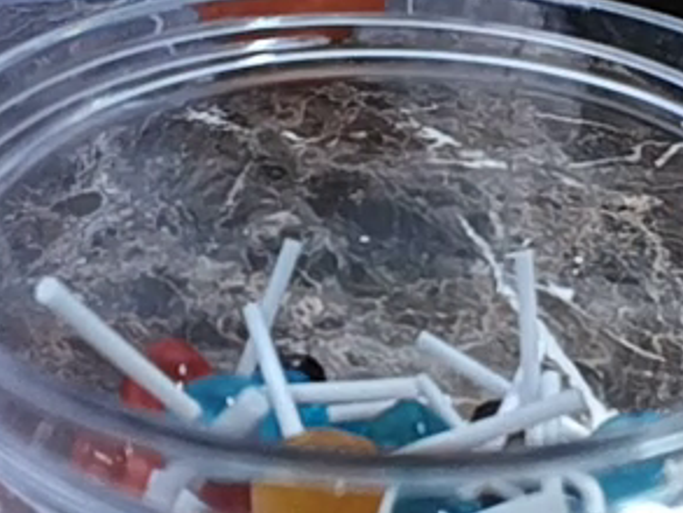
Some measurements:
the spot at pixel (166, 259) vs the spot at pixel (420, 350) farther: the spot at pixel (166, 259)
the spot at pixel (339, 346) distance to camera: 196mm
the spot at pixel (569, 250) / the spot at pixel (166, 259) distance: 117mm
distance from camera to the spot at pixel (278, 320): 204mm
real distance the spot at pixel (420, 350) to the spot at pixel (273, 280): 46mm
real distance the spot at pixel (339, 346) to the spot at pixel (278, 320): 18mm
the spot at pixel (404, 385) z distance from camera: 182mm
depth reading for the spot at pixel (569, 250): 230mm
